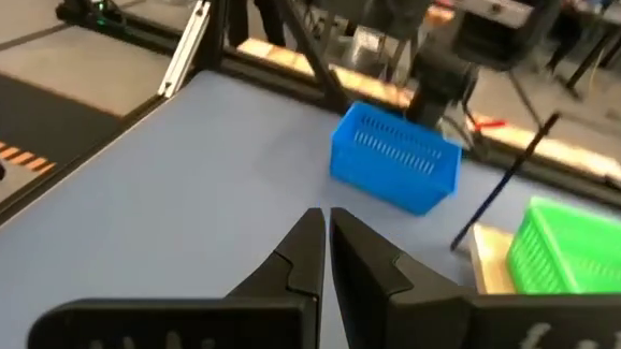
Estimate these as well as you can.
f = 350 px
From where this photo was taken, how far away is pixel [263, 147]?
It's roughly 45.9 centimeters from the lens.
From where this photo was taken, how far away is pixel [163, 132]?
It's roughly 43.4 centimeters from the lens.
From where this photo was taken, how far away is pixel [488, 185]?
It's roughly 52.2 centimeters from the lens.
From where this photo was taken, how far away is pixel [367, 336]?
It's roughly 7.5 centimeters from the lens.
